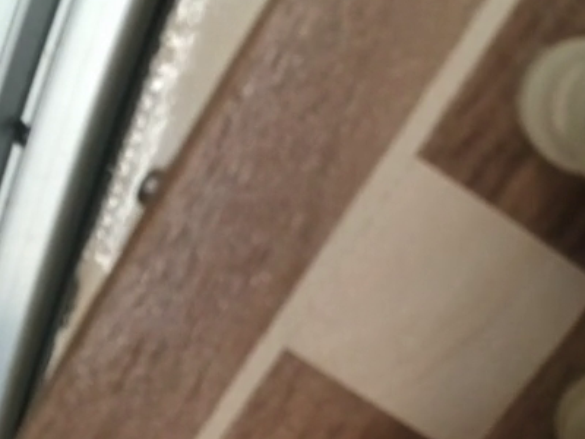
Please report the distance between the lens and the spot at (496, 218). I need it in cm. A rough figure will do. That's 9 cm.
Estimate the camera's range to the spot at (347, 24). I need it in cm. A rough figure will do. Roughly 9 cm from the viewpoint.
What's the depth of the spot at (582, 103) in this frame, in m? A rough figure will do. Approximately 0.07 m.
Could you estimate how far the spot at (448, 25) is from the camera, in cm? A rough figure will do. That's 9 cm.
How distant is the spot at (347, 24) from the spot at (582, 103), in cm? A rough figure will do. Around 3 cm, point to point.
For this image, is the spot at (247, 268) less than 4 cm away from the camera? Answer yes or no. no
